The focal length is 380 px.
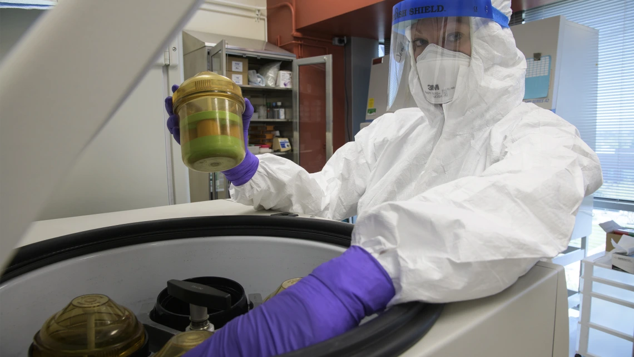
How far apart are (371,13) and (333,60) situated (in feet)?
3.11

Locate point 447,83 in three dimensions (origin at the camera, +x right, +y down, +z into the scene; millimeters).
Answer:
(353, -257, 1028)

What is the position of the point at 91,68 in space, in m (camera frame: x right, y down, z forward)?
(-0.13, -0.06, 0.22)

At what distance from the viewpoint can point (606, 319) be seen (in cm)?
183

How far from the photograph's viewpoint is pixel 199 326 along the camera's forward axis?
61 cm

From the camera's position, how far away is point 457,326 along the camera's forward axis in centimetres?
44

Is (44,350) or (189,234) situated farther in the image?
(189,234)

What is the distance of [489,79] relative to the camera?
0.97m

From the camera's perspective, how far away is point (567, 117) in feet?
7.45

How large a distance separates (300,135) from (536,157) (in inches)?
131

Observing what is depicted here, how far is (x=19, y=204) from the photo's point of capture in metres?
0.21

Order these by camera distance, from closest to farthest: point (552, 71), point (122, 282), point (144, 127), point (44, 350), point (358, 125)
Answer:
point (44, 350) < point (122, 282) < point (144, 127) < point (552, 71) < point (358, 125)

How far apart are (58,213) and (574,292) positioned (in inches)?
117

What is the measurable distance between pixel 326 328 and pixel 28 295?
608mm

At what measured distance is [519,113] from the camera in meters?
0.93

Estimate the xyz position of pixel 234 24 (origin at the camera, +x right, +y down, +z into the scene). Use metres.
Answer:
(-0.84, -1.58, 3.91)

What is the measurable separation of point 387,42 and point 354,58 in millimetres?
481

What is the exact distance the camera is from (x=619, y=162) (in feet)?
8.30

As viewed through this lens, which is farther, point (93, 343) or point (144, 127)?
point (144, 127)

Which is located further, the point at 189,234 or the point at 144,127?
the point at 144,127

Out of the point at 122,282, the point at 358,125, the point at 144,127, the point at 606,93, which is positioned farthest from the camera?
the point at 358,125

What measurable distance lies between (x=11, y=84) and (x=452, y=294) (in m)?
0.45

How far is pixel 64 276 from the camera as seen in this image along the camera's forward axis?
29.7 inches
